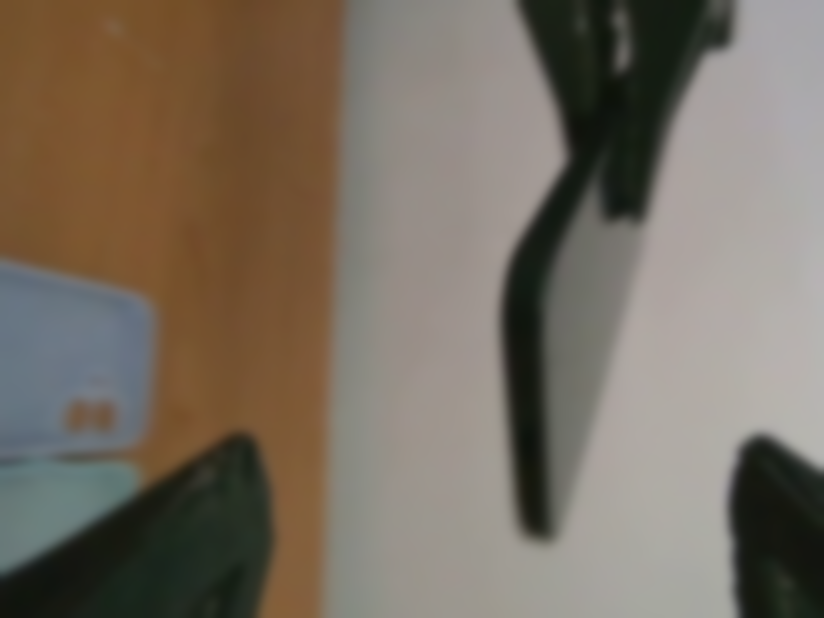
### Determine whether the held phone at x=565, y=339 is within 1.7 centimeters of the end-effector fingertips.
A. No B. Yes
A

